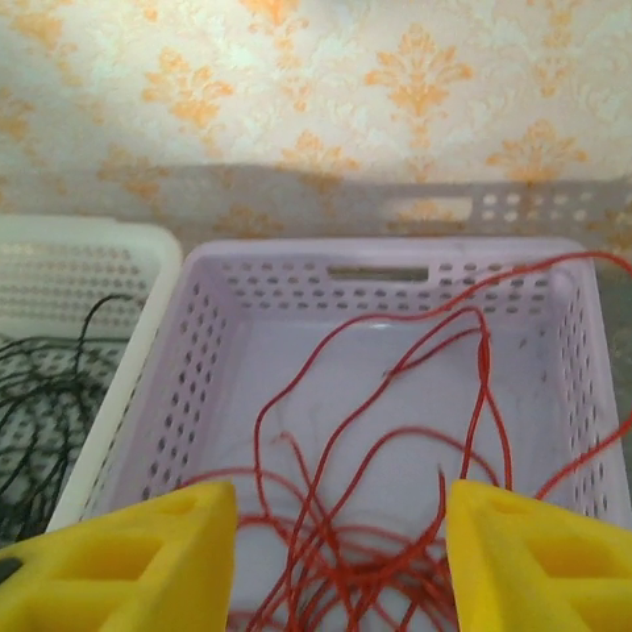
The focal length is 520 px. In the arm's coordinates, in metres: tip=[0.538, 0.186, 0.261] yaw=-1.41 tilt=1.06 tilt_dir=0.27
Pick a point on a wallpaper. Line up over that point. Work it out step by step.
Wallpaper: at (594, 121)
Spot straight below the gripper: (423, 609)
Gap right in the picture: about 0.126 m
Gap up in the picture: about 0.233 m
Picture right, in the arm's axes = (cos(yaw), sin(yaw)) = (cos(-1.41), sin(-1.41)) = (0.160, -0.987)
Picture up, in the arm's axes = (-sin(yaw), cos(yaw)) = (0.987, 0.160)
Move = gap right * picture right + gap up * picture up = 0.126 * (0.160, -0.987) + 0.233 * (0.987, 0.160) = (0.250, -0.087) m
New position = tip + move = (0.538, 0.186) + (0.250, -0.087) = (0.788, 0.099) m
Length of the move = sqrt(0.250^2 + (-0.087)^2) = 0.265 m
Lined up before moving (within 0.02 m)? 0.265 >= 0.02, so no
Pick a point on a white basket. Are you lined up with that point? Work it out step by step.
White basket: at (17, 277)
Spot straight below the gripper: (423, 609)
Gap right in the picture: about -0.288 m
Gap up in the picture: about 0.220 m
Picture right, in the arm's axes = (cos(yaw), sin(yaw)) = (cos(-1.41), sin(-1.41)) = (0.160, -0.987)
Picture up, in the arm's axes = (-sin(yaw), cos(yaw)) = (0.987, 0.160)
Move = gap right * picture right + gap up * picture up = -0.288 * (0.160, -0.987) + 0.220 * (0.987, 0.160) = (0.171, 0.319) m
New position = tip + move = (0.538, 0.186) + (0.171, 0.319) = (0.709, 0.505) m
Length of the move = sqrt(0.171^2 + 0.319^2) = 0.362 m
Lined up (within 0.02 m)? 0.362 >= 0.02, so no
